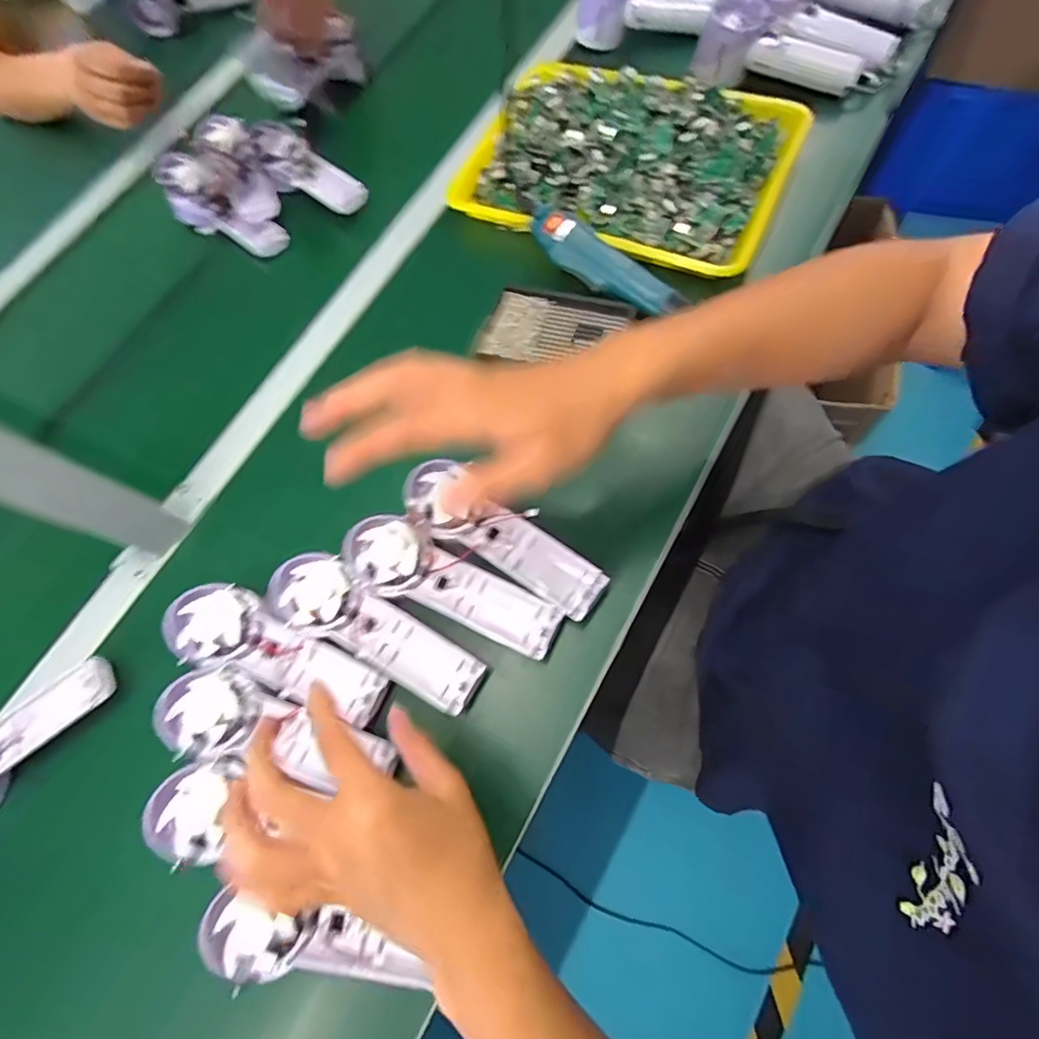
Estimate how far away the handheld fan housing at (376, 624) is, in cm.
39.8
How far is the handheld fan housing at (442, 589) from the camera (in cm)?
40.4
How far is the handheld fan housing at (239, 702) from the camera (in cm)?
37.8
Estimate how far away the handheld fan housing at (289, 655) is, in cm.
40.1
